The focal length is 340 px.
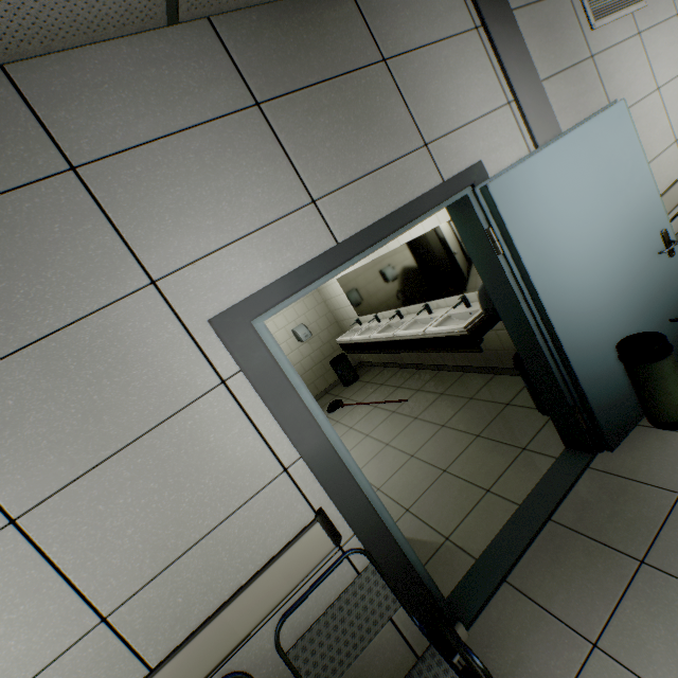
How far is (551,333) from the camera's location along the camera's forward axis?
7.23 feet

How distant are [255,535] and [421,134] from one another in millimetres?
2230

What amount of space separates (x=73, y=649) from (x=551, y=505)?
259 cm

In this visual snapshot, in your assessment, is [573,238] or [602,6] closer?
[573,238]

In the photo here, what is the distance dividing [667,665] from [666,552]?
0.53 meters

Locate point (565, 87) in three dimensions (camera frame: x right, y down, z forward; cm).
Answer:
(165, -184, 247)

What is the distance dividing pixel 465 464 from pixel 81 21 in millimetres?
3575

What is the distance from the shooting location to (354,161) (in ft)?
5.73

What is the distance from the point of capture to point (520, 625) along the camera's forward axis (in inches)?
71.0

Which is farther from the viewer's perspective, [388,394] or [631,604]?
[388,394]

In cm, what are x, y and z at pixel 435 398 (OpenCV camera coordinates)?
(125, 77, 438)

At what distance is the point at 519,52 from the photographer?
7.36 feet

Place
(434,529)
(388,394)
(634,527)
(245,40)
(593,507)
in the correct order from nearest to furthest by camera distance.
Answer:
(245,40), (634,527), (593,507), (434,529), (388,394)

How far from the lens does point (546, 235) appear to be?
2139mm

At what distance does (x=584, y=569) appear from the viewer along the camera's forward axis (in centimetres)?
187

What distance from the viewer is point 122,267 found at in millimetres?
1316

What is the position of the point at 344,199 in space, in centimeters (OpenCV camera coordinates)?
(3, -71, 172)

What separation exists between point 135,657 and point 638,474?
2845 millimetres

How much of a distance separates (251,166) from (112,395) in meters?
1.12

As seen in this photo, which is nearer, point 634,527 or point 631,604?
point 631,604

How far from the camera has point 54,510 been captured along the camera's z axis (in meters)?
1.20

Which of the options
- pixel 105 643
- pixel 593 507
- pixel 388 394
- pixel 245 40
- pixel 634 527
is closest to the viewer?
pixel 105 643

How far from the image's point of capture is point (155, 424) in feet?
4.40
